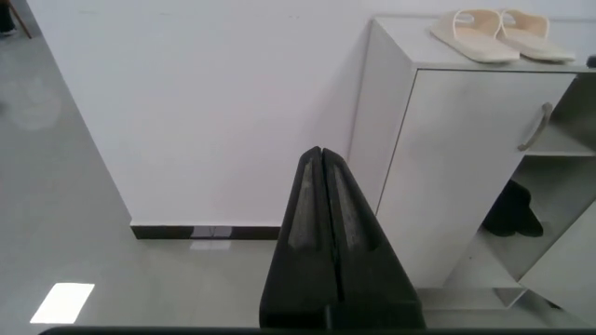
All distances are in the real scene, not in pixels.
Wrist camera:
The vector from pixel (277,87) to pixel (573,301) has a length of 73 centimetres.
As for pixel (234,174) and pixel (505,233), the farther away is pixel (234,174).
The estimated distance from pixel (182,197) to pixel (413,87) is 59 centimetres.
Relative to the camera, pixel (182,197) sits at a depth of 74 centimetres.
A straight line from pixel (505,233) to pixel (234,174) would be 56 centimetres long.
From where the picture was taken, pixel (196,146) is about 65 centimetres away.
